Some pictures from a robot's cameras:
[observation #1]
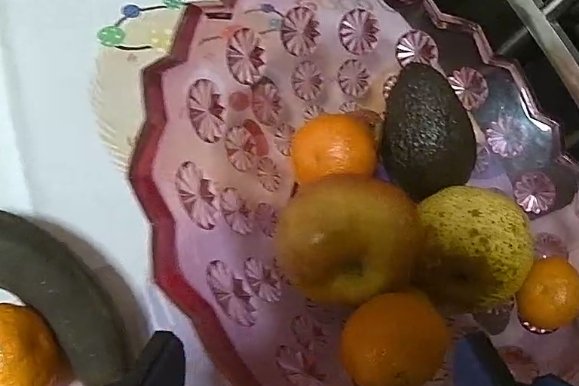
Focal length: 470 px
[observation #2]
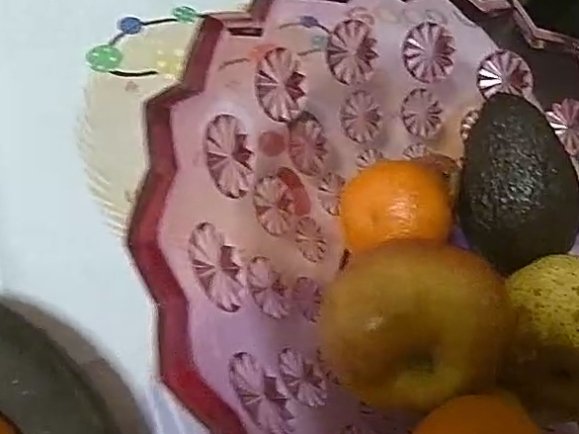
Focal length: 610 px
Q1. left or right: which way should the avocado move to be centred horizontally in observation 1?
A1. Left.

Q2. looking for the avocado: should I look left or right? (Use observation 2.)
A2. Right.

